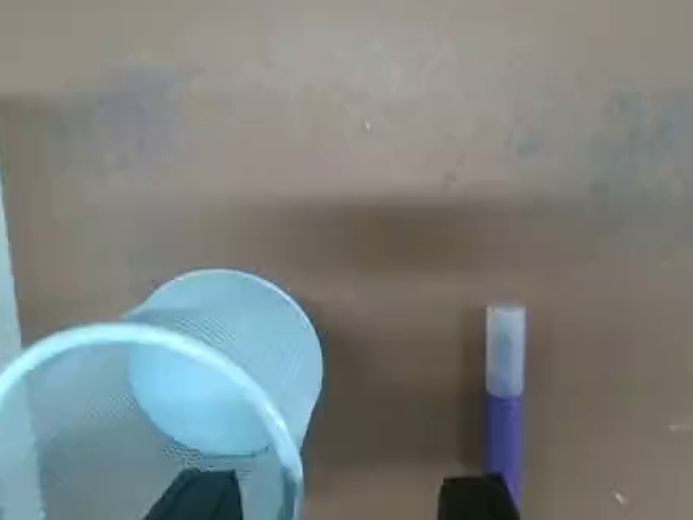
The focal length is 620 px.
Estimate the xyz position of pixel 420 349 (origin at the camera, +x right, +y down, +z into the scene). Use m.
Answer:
(0.031, 0.037, 0.255)

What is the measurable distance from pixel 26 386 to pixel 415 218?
0.480 ft

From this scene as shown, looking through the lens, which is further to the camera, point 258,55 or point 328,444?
point 328,444

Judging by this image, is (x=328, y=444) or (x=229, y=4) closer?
(x=229, y=4)

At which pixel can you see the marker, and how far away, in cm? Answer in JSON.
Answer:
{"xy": [506, 407], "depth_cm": 24.8}

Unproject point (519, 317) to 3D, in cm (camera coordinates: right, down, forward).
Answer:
(7.0, 2.3, 24.7)

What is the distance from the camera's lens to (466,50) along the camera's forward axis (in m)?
0.24

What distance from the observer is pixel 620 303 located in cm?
24.7

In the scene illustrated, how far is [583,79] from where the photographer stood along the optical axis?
235mm

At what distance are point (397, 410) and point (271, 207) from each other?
100mm

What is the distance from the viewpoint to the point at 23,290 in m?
0.26

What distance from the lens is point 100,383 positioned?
247 millimetres

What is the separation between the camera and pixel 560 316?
0.816ft

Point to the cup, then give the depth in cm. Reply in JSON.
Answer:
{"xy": [148, 445], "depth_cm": 26.2}

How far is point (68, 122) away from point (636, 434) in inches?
10.45

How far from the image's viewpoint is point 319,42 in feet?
0.79

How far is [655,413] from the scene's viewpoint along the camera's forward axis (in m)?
0.25

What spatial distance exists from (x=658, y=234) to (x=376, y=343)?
122mm
